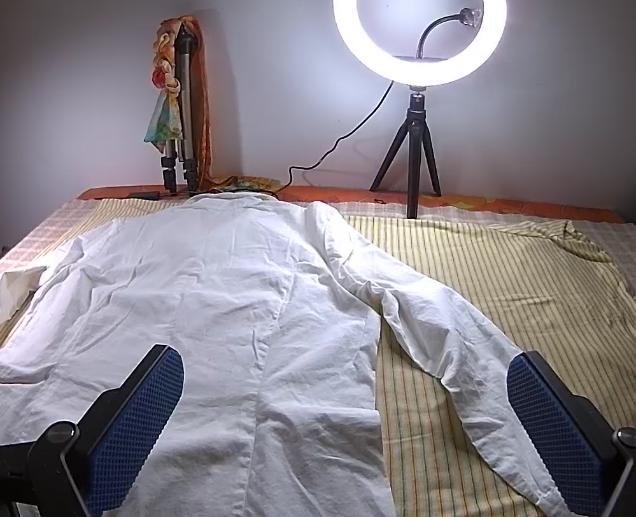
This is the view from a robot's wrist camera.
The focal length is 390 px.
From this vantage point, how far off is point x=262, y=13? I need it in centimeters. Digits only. 55.8
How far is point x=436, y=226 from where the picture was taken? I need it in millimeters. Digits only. 579
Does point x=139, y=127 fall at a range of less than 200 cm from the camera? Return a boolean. true
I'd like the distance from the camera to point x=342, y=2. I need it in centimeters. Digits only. 47.8
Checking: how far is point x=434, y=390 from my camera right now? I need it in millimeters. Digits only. 345
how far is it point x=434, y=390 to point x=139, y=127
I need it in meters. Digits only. 0.696
